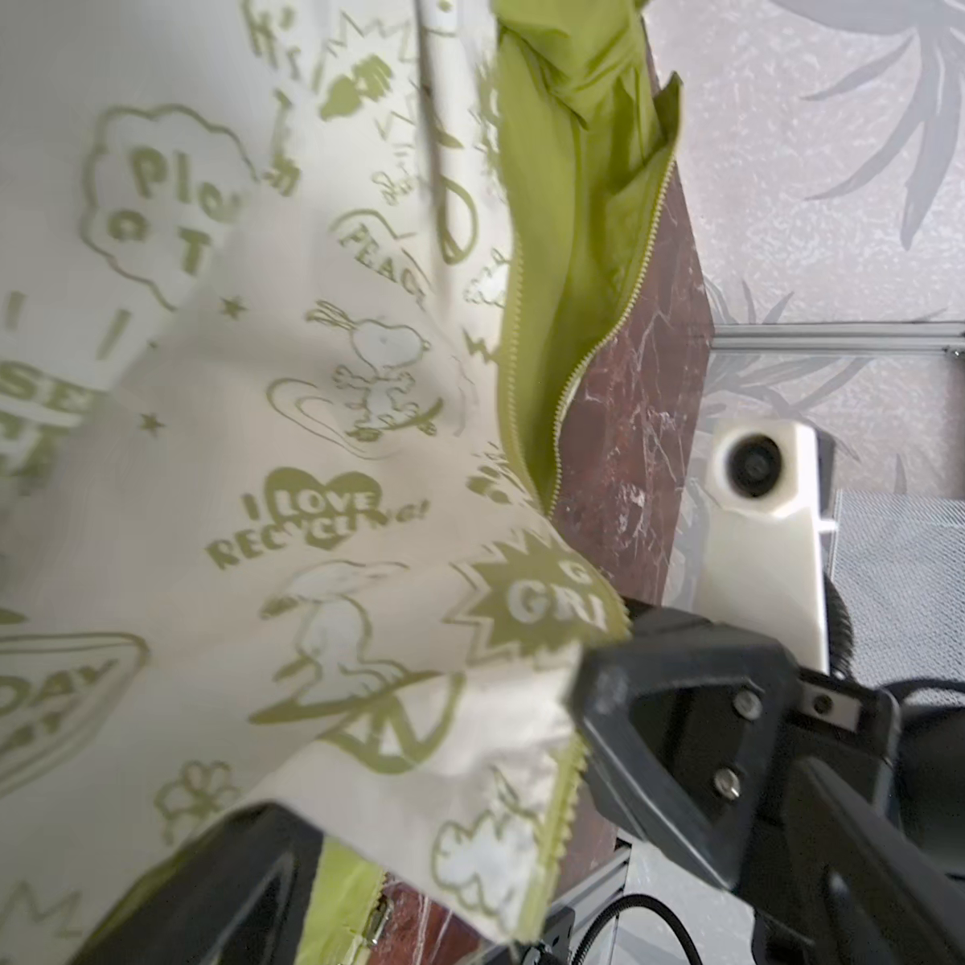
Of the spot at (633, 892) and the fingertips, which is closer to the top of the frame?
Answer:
the fingertips
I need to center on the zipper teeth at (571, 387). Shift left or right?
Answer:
right
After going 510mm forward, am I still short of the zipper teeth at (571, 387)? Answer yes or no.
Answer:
no
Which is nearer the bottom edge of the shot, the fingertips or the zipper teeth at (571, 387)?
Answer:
the fingertips
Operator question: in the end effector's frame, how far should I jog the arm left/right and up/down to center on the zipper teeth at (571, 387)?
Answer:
16mm right; 29mm down
